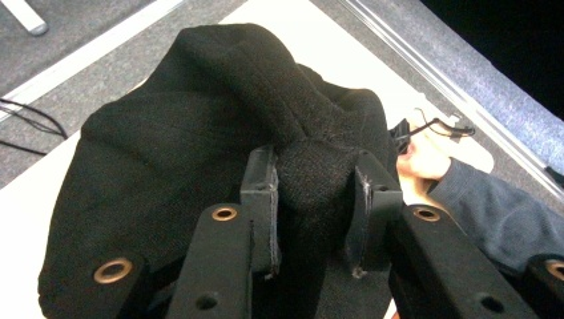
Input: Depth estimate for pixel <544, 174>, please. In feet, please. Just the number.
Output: 4.2
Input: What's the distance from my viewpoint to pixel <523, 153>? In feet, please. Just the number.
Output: 4.3
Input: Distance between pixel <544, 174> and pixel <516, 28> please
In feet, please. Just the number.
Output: 2.1
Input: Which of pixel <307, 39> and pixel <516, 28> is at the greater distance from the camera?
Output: pixel <516, 28>
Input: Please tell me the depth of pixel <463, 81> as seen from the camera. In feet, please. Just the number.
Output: 4.5
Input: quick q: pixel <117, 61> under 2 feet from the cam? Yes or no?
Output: no
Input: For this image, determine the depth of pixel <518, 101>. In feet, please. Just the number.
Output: 4.5
